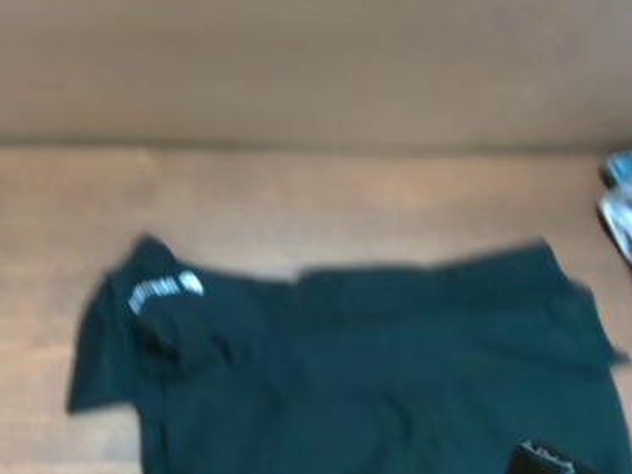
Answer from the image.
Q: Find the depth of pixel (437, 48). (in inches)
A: around 22.2 inches
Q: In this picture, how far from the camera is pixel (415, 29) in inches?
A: around 21.1 inches
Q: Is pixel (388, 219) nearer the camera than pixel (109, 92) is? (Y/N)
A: N
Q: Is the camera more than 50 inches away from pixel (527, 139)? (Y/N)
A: N
